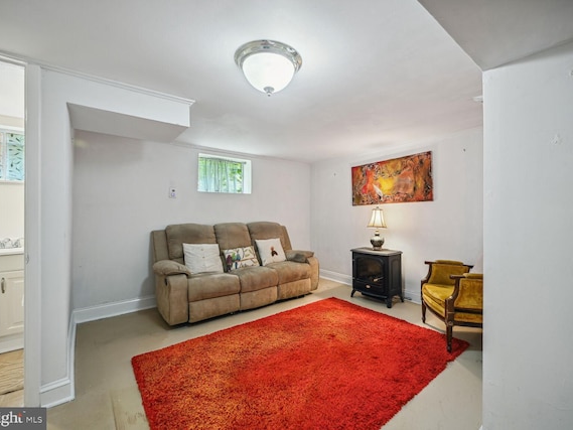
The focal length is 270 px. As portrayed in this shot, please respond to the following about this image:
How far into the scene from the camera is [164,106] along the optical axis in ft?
7.95

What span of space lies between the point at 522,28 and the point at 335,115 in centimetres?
198

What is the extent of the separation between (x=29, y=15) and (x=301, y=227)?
4.43m

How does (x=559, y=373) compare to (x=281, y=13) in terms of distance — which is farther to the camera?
(x=281, y=13)

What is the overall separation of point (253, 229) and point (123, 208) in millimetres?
1826

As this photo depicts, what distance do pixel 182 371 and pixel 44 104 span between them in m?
2.18

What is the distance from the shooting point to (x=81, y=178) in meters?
3.26

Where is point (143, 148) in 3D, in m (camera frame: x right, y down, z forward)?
(-1.91, -0.89, 3.67)

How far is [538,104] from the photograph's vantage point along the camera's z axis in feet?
3.28

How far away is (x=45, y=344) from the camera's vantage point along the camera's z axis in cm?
186

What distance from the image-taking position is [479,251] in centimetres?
309

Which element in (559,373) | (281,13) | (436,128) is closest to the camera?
(559,373)

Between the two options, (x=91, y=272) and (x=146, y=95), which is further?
(x=91, y=272)

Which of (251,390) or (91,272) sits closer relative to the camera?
(251,390)

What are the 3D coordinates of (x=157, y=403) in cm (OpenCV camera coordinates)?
(-84, 123, 178)

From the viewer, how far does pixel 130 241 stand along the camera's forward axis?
3561 millimetres

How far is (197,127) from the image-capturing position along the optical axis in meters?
3.24

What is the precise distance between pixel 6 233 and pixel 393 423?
13.1 ft

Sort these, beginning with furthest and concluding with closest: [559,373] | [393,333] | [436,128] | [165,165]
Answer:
[165,165] > [436,128] > [393,333] > [559,373]

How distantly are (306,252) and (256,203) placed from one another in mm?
1272

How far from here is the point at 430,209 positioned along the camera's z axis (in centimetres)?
356

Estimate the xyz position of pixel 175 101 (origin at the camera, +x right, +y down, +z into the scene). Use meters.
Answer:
(-1.00, -1.03, 2.47)

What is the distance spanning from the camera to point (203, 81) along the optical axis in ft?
6.96
